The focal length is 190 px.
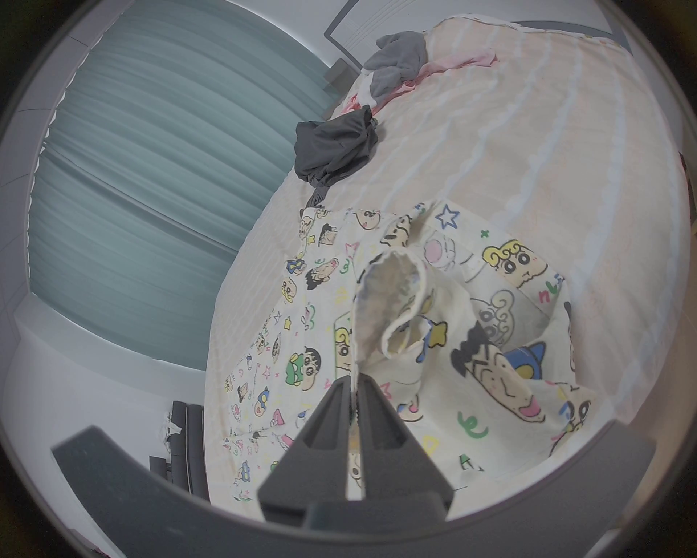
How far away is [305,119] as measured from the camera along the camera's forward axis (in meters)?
1.172

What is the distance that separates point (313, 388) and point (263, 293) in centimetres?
34.9

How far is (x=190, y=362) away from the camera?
66.12 inches

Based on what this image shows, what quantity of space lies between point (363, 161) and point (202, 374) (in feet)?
8.600

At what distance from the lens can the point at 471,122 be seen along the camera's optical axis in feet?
0.605

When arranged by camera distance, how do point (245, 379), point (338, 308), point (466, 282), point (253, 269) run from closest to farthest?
1. point (466, 282)
2. point (338, 308)
3. point (245, 379)
4. point (253, 269)

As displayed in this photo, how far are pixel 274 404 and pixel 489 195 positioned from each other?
0.386m

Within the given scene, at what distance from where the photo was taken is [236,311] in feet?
2.070

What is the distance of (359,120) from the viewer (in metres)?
0.309

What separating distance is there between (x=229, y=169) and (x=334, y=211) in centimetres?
132.9

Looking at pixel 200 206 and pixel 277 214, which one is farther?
pixel 200 206

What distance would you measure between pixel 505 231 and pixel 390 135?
327mm

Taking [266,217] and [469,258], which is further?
[266,217]

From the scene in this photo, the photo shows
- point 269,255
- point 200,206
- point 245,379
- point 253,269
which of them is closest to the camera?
point 245,379

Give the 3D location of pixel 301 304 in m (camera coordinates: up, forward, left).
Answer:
(-0.042, 0.299, 0.076)

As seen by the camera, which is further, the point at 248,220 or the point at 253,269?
the point at 248,220

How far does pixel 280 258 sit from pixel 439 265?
0.416 meters

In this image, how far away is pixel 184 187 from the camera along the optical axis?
1010mm

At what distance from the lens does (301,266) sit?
13.12 inches

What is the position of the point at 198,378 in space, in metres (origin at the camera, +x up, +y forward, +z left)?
(-1.148, 1.652, 1.735)

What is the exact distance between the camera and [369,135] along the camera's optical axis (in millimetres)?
332

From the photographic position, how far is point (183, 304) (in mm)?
1406

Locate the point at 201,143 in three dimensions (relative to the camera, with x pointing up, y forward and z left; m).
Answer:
(0.946, 0.919, 1.028)
